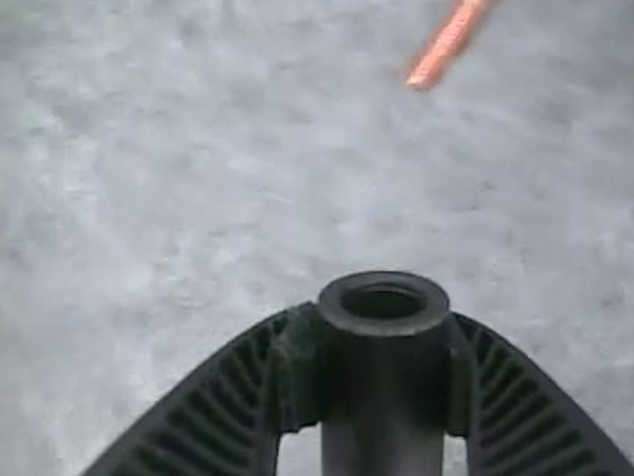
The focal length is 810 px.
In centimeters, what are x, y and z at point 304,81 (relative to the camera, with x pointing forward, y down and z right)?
(23.7, -4.6, -0.4)

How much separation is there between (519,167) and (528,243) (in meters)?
0.022

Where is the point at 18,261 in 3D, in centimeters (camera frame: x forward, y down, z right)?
(26.1, 0.7, -8.9)

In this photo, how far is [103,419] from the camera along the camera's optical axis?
0.264m

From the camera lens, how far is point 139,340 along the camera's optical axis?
25.8cm

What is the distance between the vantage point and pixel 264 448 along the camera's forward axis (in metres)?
0.102

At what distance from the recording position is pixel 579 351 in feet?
0.768

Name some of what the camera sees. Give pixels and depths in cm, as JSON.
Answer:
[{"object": "sleeve", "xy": [383, 460], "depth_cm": 11.4}]

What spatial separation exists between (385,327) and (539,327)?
5.51 inches

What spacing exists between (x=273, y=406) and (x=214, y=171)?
0.479 ft

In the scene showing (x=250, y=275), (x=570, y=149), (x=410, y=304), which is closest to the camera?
(x=410, y=304)

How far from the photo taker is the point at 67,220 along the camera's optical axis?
0.257 metres

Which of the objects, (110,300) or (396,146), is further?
(110,300)

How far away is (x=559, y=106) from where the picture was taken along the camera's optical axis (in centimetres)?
22.4

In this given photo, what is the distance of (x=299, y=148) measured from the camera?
0.789ft

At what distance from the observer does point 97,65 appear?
24.7 centimetres

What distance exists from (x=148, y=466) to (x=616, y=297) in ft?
0.569

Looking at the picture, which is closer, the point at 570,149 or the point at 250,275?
the point at 570,149
